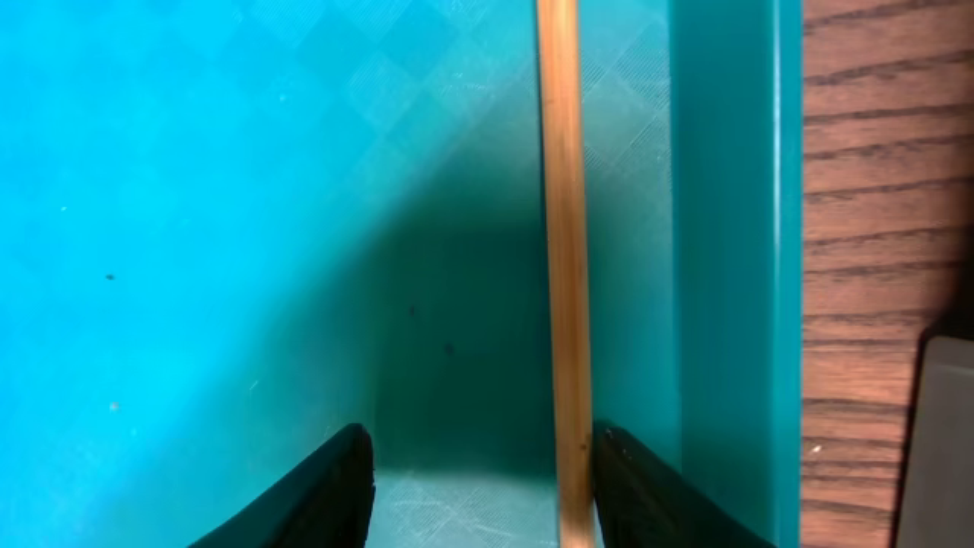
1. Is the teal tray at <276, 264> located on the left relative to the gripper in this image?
Yes
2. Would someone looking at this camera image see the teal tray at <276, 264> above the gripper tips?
Yes
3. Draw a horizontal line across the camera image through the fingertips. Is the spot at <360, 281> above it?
Yes
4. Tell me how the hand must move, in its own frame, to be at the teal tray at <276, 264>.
4.4 cm left; 2.9 cm up; 2.3 cm forward
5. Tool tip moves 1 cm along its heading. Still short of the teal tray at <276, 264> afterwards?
Yes
